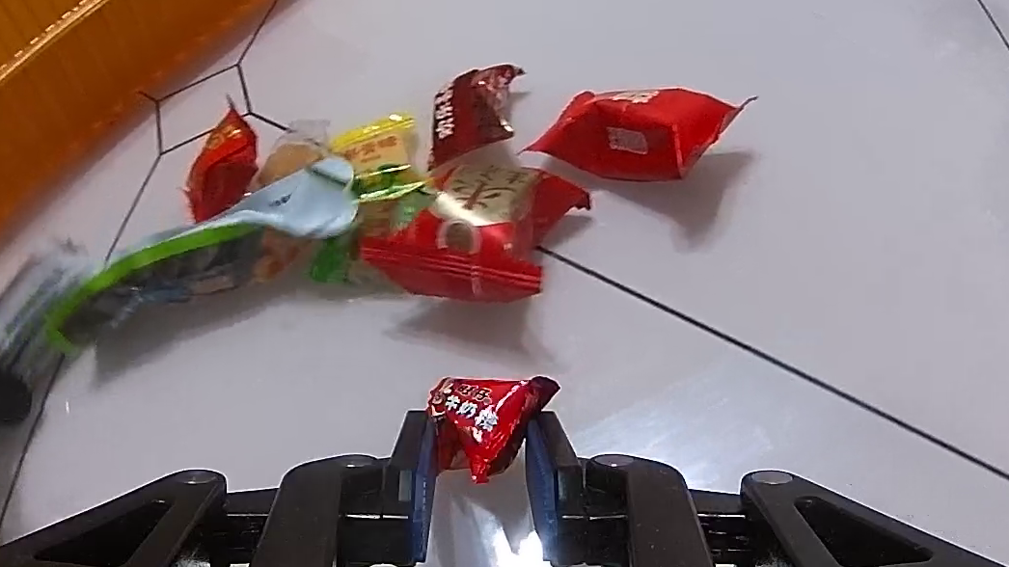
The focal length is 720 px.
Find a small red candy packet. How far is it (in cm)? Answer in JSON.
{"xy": [628, 135], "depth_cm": 22.1}
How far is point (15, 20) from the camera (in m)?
0.393
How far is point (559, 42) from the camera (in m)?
0.298
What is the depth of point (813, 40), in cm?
27.5
